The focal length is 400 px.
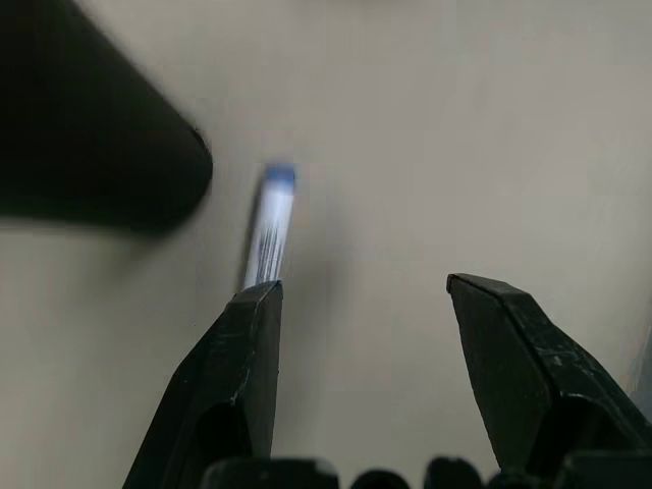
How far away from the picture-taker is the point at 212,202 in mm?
181

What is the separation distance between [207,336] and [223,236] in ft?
0.37

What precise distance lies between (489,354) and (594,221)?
0.397ft

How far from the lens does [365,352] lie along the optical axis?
0.16m

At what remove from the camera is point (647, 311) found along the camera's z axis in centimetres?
16.1

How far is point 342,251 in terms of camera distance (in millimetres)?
172

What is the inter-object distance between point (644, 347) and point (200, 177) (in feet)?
0.65

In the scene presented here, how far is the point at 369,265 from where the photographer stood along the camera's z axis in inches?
6.66

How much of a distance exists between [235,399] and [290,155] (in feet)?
0.44

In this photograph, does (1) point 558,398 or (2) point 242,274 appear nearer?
(1) point 558,398

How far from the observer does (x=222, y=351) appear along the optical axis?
68 millimetres

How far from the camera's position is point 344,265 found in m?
0.17

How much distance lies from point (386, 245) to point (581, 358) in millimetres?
107

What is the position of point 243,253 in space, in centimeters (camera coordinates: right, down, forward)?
(-3.6, 0.3, 17.8)

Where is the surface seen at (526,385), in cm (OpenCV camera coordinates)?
(3.3, 2.3, 6.6)

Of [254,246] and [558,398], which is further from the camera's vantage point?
[254,246]

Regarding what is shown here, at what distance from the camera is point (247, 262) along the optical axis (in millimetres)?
177

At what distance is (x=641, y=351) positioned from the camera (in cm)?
16.1

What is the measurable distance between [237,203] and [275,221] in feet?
0.06

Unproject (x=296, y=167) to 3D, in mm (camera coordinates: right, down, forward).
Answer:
(-13, -35, 177)
